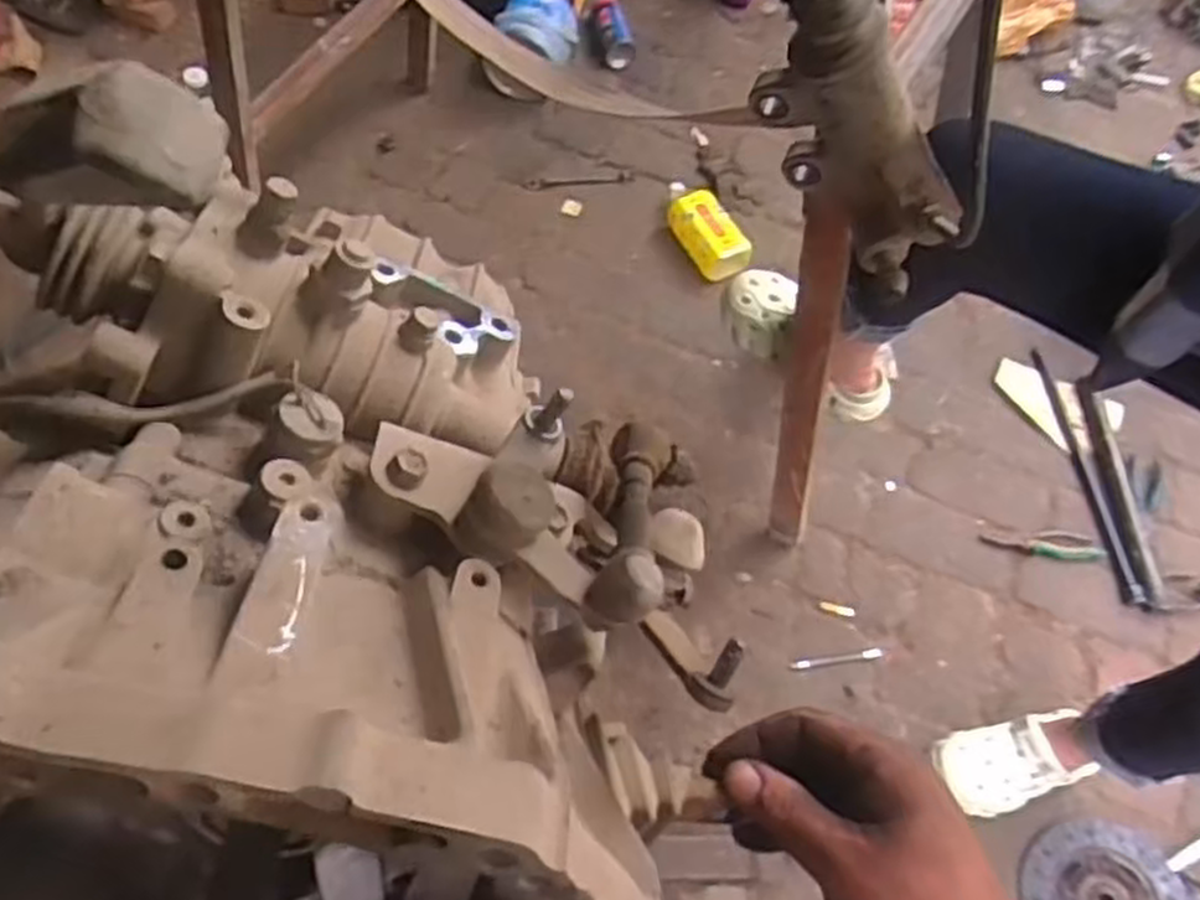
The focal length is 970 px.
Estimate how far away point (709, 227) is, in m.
1.633
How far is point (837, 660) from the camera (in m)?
1.426
